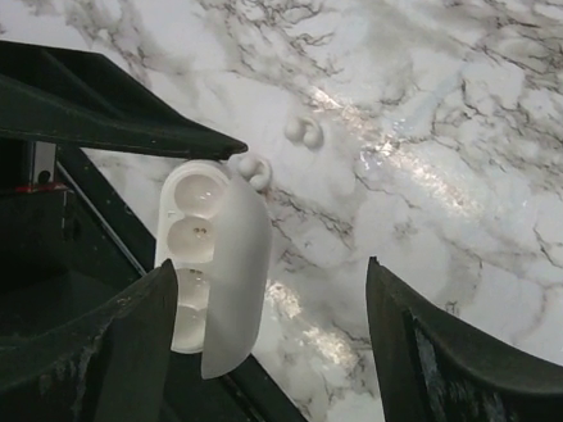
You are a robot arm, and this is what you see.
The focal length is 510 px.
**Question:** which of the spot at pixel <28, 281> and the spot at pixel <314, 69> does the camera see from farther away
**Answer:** the spot at pixel <314, 69>

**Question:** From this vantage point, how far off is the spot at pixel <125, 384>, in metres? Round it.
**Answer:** approximately 0.10 m

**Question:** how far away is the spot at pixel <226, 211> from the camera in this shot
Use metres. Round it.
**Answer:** approximately 0.15 m

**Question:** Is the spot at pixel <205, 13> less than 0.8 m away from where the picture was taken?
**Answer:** yes

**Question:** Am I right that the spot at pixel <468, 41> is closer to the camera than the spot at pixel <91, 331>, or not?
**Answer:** no

